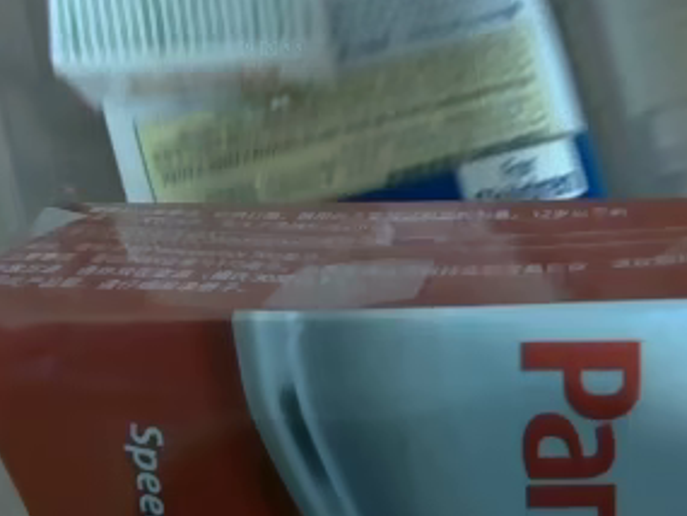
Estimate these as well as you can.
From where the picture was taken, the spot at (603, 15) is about 20.6cm away.
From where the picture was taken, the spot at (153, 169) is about 17.5cm away.
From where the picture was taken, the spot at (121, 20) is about 15.9cm away.
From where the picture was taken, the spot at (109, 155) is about 21.4cm away.
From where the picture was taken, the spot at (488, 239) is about 5.9cm away.
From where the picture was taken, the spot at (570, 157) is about 17.0cm away.
